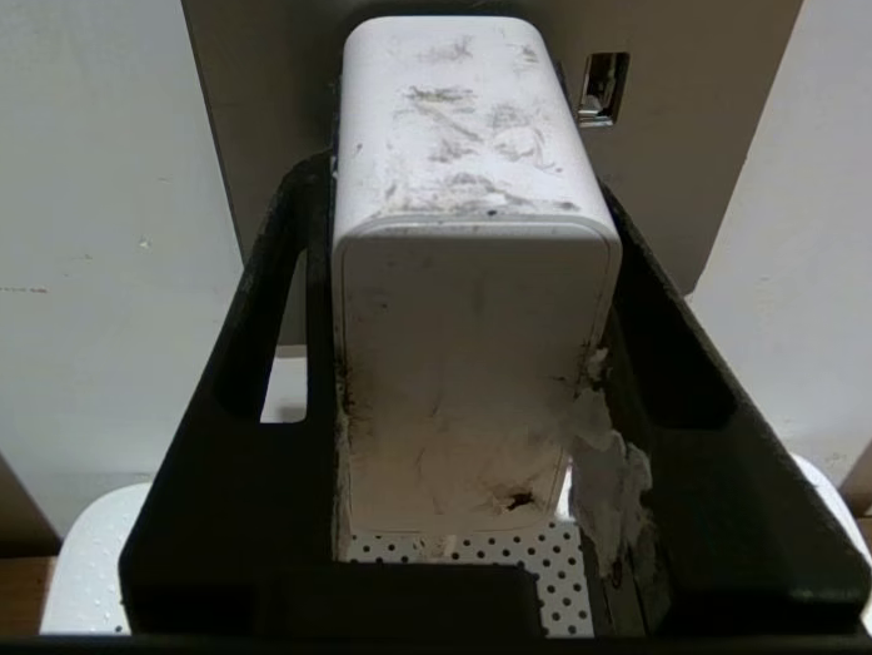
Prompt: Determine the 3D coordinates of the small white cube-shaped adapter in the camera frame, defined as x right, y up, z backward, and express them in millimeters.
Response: 11, -2, -91

